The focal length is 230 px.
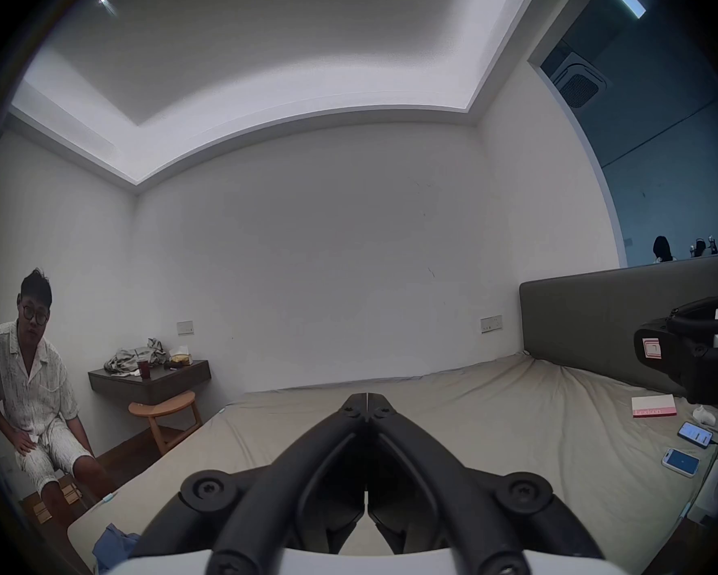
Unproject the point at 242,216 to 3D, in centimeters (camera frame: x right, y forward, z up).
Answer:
(-83.5, 147.0, 51.2)

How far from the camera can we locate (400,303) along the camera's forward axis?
141.6 cm

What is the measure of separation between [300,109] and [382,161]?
2.678 ft

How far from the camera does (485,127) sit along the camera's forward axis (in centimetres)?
139.7

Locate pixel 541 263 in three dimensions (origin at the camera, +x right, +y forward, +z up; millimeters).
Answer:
(1176, 1180, 170)

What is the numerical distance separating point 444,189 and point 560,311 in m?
1.11

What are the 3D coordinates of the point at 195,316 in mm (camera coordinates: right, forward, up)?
(-1212, 1425, -201)

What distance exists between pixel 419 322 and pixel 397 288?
0.26 metres

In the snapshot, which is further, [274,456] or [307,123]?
[307,123]

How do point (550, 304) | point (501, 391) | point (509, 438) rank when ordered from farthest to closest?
point (550, 304)
point (501, 391)
point (509, 438)

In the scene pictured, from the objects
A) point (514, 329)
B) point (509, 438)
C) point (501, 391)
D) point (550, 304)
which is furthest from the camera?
point (514, 329)

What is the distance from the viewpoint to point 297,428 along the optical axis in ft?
2.84

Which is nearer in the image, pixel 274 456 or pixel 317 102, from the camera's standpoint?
pixel 274 456

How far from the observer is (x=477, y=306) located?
4.626ft

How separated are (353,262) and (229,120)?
1723mm

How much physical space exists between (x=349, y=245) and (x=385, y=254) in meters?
0.24

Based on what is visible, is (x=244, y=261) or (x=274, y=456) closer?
(x=274, y=456)

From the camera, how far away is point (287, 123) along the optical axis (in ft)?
4.55

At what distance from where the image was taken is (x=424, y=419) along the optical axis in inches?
32.56

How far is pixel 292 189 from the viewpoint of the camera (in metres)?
1.48

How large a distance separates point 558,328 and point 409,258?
102.7 cm

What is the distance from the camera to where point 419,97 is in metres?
1.42

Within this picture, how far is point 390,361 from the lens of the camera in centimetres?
139.2
